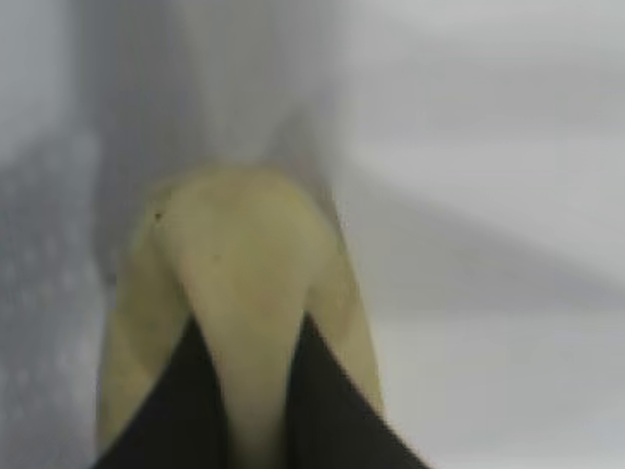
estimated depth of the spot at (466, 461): 8.0 in
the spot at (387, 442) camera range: 3.5 in
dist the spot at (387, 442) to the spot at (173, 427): 0.8 in
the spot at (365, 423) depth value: 3.6 in
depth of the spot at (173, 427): 3.5 in
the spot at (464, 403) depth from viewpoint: 7.9 in
